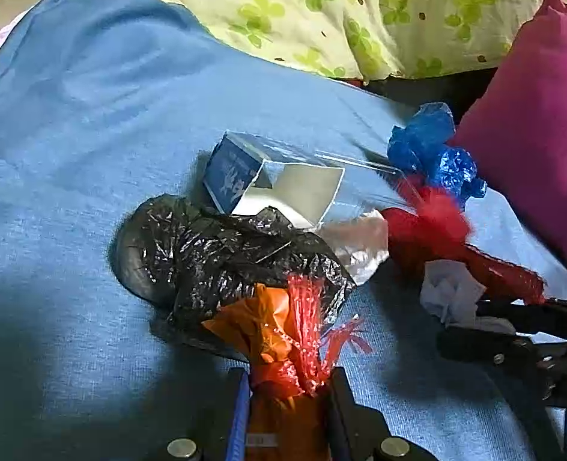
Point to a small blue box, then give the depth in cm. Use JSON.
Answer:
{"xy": [232, 170], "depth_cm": 21.6}

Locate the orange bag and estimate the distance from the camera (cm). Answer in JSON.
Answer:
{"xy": [264, 327], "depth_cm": 11.1}

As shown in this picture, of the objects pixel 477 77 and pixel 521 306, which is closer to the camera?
pixel 521 306

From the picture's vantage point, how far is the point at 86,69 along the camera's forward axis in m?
0.36

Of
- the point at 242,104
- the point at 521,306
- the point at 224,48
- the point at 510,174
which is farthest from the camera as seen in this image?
the point at 224,48

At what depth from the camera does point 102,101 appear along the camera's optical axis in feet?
1.03

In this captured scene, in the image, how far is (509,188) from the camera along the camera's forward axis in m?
0.47

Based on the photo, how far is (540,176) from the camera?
0.42 metres

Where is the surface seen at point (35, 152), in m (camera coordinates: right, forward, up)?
(-0.182, 0.224, 0.064)

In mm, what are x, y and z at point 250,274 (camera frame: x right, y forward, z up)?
(-15, 165, -20)

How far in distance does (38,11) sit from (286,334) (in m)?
0.50

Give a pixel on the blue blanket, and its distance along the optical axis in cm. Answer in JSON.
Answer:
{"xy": [12, 231], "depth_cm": 17.1}

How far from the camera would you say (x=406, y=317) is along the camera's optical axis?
0.734ft

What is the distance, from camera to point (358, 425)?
82mm

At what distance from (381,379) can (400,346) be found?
0.03m

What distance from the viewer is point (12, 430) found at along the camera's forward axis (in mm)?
103

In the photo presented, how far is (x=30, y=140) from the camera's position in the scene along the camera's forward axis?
233 mm

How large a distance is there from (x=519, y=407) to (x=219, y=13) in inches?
30.13

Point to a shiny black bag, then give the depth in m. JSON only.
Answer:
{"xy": [221, 249], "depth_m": 0.172}

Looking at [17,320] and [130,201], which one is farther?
[130,201]

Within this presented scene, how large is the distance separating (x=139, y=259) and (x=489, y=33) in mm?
791
